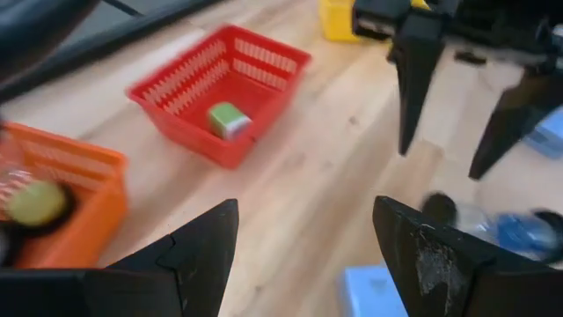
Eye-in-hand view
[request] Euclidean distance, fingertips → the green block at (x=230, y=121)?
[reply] 17.9cm.
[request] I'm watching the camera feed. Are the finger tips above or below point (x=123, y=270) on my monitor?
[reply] Above.
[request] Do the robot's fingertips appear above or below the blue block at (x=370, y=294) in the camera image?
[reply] Above.
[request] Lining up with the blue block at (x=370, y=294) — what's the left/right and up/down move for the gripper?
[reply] Right 4.9cm / down 9.5cm.
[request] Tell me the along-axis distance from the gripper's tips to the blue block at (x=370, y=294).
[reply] 5.3cm.
